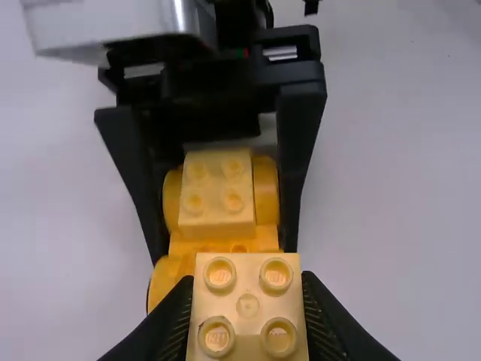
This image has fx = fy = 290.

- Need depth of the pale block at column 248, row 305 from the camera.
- 81 mm
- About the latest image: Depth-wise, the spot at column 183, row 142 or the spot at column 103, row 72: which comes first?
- the spot at column 103, row 72
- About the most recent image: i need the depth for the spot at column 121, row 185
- 181 mm
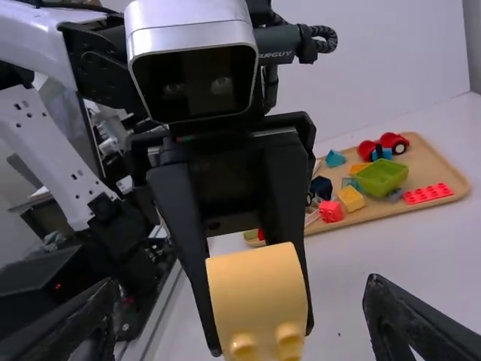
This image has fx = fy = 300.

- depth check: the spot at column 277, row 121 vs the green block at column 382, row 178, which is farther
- the green block at column 382, row 178
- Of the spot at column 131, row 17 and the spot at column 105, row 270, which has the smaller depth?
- the spot at column 131, row 17
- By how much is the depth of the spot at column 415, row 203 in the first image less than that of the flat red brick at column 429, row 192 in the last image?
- 294 mm
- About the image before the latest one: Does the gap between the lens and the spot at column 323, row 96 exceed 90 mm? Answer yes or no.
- yes
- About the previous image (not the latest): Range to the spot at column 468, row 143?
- 184 mm
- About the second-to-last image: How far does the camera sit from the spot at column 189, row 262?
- 124 mm
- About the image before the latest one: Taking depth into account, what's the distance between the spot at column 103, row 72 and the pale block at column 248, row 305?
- 116 mm
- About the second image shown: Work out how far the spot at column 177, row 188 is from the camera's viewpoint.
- 130 mm
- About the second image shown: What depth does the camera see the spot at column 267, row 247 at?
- 108 mm
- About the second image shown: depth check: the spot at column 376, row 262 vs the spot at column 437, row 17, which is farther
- the spot at column 437, row 17
